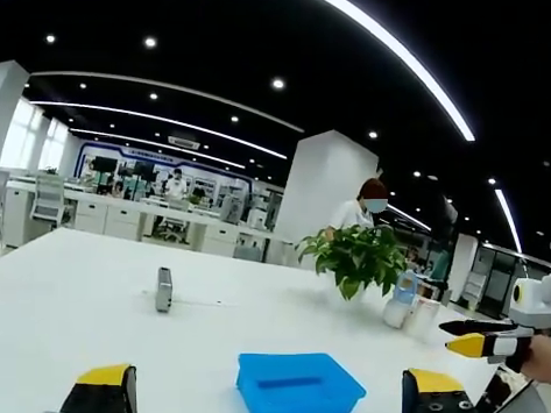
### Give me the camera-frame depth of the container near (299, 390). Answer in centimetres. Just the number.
30.4

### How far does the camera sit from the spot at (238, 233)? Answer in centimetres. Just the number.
289.5

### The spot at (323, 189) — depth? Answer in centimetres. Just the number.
308.9

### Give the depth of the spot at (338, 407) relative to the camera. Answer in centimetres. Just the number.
23.8

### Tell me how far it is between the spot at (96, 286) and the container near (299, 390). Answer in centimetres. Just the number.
50.2

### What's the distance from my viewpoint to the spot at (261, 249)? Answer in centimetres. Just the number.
398.7

